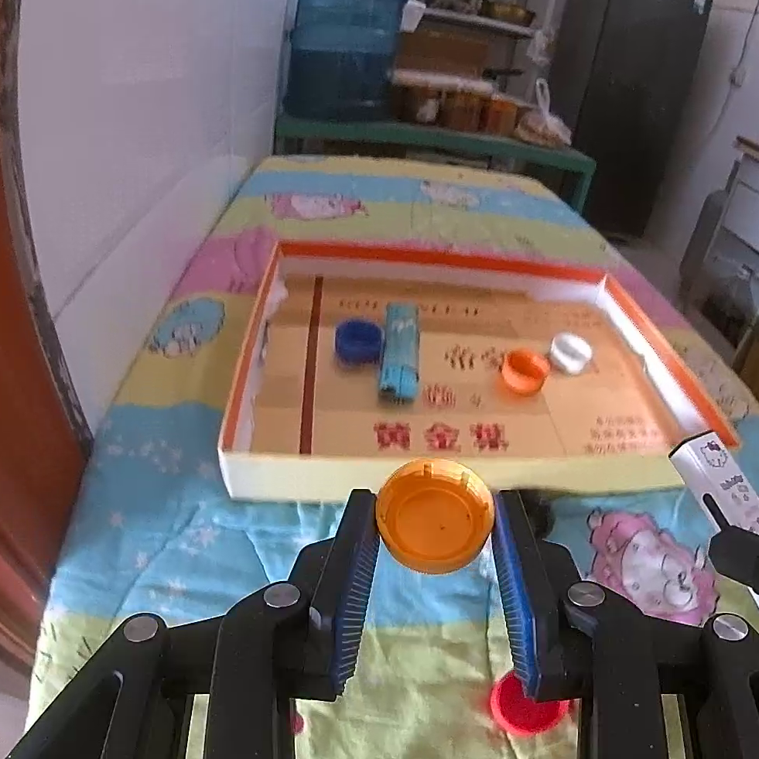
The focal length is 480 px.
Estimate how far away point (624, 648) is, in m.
0.063
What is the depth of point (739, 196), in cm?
130.1
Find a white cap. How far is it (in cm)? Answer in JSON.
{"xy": [572, 353], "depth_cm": 34.0}
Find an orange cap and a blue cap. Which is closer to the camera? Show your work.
Orange cap: at (436, 517), depth ≈ 12.2 cm
Blue cap: at (359, 340), depth ≈ 30.4 cm
Comparison: 12.2 < 30.4
Closer: orange cap
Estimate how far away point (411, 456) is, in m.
0.256
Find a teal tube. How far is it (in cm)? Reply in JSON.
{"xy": [399, 363], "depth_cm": 29.1}
